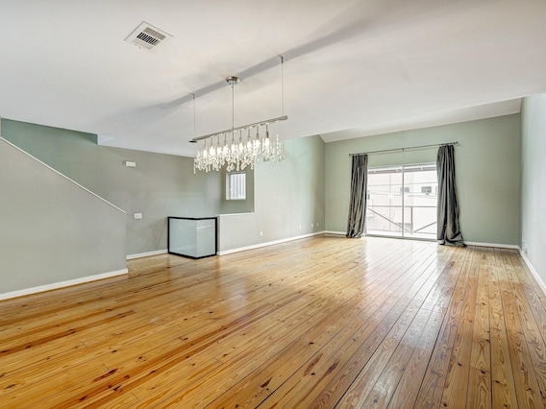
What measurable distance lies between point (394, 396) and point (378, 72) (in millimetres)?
2734

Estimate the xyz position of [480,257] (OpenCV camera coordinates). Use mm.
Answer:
(4461, 1152, 5898)

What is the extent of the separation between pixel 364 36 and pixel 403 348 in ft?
8.47

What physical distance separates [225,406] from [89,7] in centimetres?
266

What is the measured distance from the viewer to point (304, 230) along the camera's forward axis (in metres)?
8.91

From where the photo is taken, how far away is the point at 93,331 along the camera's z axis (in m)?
2.58

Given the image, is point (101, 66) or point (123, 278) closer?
point (101, 66)

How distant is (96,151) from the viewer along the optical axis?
5.41 m

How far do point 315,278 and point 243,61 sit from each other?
3331 mm

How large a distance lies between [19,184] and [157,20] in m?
3.36

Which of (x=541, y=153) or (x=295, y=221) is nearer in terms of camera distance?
(x=541, y=153)

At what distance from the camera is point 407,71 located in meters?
2.67

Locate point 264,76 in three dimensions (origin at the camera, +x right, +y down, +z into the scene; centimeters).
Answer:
(-9, -132, 272)

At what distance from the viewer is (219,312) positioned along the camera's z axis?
303 centimetres

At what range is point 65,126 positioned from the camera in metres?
4.20

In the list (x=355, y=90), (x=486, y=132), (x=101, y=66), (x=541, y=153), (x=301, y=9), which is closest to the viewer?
(x=301, y=9)

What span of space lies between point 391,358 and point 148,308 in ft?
8.66

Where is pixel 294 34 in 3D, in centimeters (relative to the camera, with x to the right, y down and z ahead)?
(16, -129, 201)

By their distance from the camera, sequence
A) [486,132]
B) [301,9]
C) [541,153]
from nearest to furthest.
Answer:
[301,9] → [541,153] → [486,132]

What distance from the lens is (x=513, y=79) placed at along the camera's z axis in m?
2.84

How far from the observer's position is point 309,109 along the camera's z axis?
379cm

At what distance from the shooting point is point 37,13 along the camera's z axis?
66.5 inches

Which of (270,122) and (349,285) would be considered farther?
(349,285)
